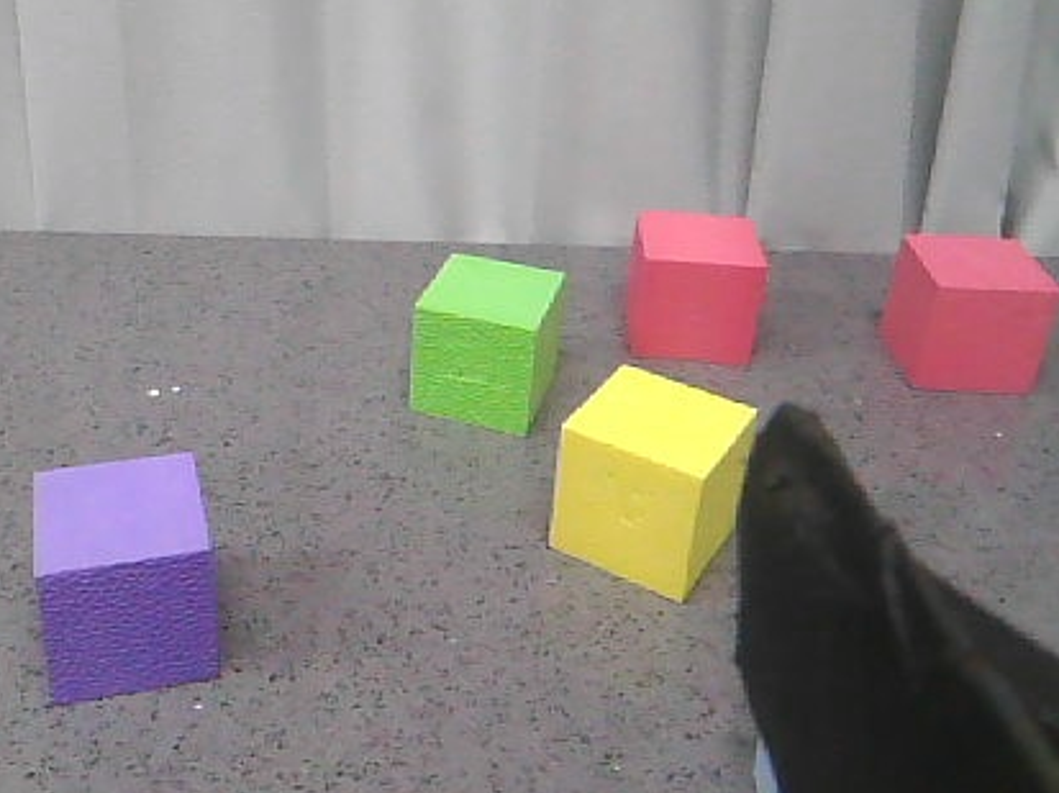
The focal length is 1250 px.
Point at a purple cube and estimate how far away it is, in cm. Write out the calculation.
Position in the image: (121, 537)
Edges: (110, 463), (142, 689)
Size in pixels = sqrt((142 - 110)^2 + (689 - 463)^2) = 228 px
Real size ≈ 8.2 cm
Depth = focal length * real size / size in pixels = 1250 * 8.2 / 228 = 45.0 cm
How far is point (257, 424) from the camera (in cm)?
60.8
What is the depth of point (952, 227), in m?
0.781
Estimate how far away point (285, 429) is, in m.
0.604
